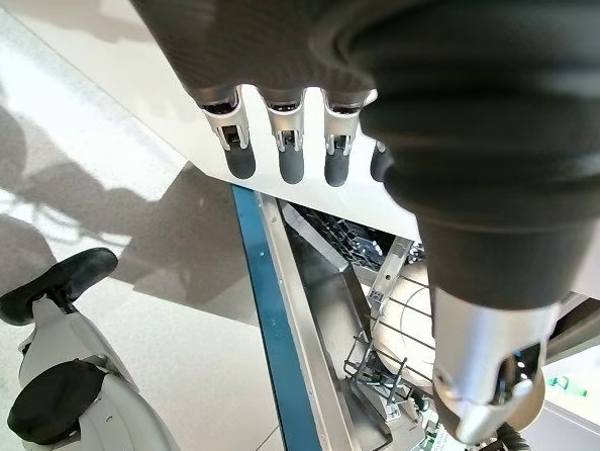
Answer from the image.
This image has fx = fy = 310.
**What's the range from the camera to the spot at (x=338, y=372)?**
46.0 cm.

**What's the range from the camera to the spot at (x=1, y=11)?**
48.1 cm.

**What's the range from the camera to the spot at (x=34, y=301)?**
56.3 cm.

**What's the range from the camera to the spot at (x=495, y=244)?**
5.9 cm.

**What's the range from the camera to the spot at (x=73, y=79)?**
56.4 cm.

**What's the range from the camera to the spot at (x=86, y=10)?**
34.5 cm.

